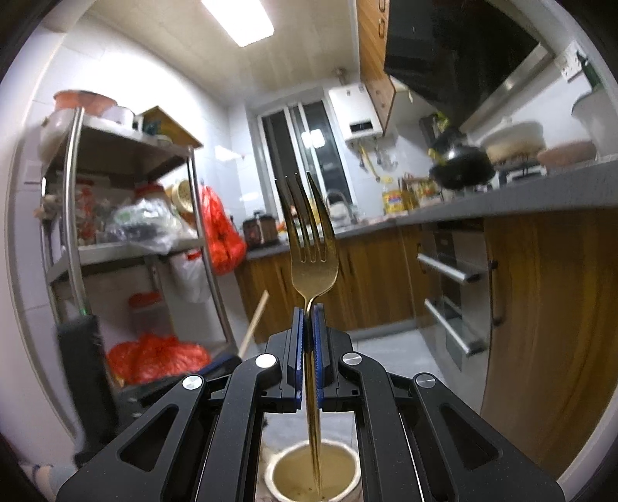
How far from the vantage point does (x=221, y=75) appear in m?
1.57

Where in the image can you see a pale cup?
[293, 461]

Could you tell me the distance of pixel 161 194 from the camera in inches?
31.77

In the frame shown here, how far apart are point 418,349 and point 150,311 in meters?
1.41

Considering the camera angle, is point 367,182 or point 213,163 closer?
point 213,163

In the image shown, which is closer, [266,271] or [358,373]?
[358,373]

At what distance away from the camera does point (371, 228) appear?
1.47 metres

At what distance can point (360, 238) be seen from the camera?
1501 millimetres

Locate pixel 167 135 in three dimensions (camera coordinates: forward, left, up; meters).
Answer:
(0.754, 0.580, 0.491)

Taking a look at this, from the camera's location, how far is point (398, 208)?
1701 millimetres

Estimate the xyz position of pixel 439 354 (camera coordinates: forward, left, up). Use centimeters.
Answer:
(94.3, -62.0, -47.1)

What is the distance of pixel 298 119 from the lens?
216.5 cm

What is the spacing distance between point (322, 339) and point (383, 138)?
217.7 cm

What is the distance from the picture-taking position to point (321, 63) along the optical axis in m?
1.70

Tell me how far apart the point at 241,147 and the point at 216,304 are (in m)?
1.71

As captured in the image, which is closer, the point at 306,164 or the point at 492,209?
the point at 492,209

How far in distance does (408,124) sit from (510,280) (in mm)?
1747

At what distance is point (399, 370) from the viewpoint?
3.660ft
